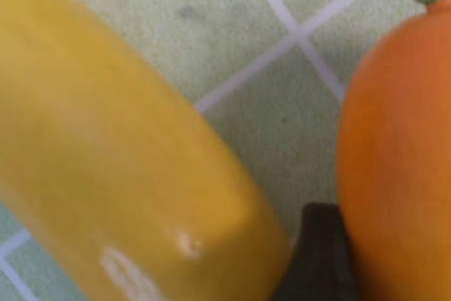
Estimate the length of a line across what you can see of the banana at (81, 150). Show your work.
True size ≈ 3.7 cm
Edges: (12, 210), (163, 80)
Apparent size = √((163 − 12)² + (210 − 80)²) = 199 px
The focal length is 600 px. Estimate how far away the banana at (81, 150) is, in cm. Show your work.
Distance from the camera = focal length × true size ÷ apparent size = 600 × 3.7 ÷ 199 = 11.2 cm
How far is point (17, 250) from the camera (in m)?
0.15
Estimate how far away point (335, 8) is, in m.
0.14
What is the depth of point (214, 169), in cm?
10.9
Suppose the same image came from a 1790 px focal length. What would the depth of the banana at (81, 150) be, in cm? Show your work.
Distance from the camera = focal length × true size ÷ apparent size = 1790 × 3.7 ÷ 199 = 33.3 cm
